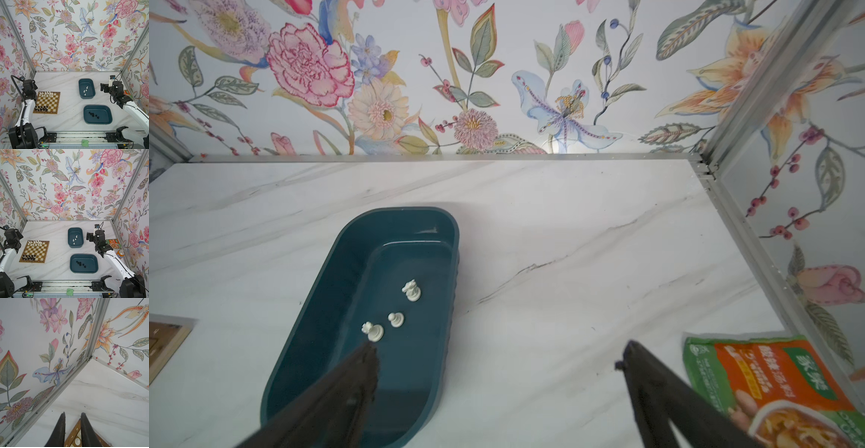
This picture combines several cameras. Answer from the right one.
distance camera the snack packet seen at (769, 387)
24.5cm.
The snack packet seen at (769, 387) left of the gripper? (yes/no)
No.
Operator here: in the gripper camera, should I jog up or down to aim at the snack packet seen at (769, 387)?
Down.
